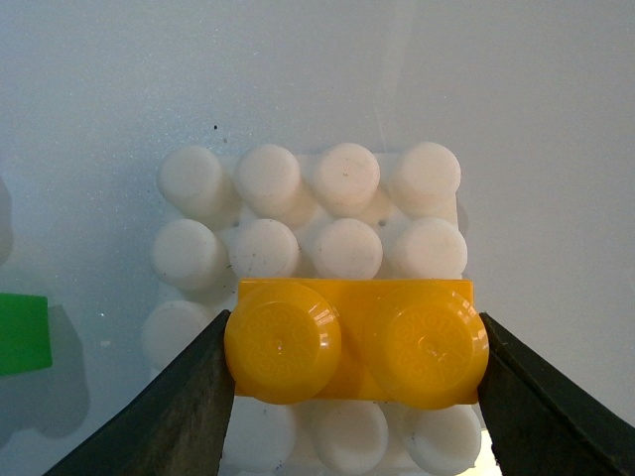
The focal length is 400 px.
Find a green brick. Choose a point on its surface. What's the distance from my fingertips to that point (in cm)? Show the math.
Where the fingertips would meet: at (351, 327), depth ≈ 10.2 cm
Green brick: at (22, 332), depth ≈ 15.1 cm
Ahead = object depth - fingertip depth = 15.1 - 10.2 = 4.9 cm
Right of the fingertips ≈ -12.2 cm
Down from the fingertips ≈ 1.3 cm
Total distance = √(ahead² + right² + down²) = √(4.9² + (-12.2)² + 1.3²) = 13.2 cm
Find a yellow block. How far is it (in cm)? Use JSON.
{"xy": [356, 340], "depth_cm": 9.3}
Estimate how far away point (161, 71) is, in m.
0.198
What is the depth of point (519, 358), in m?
0.081
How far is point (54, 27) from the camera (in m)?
0.206
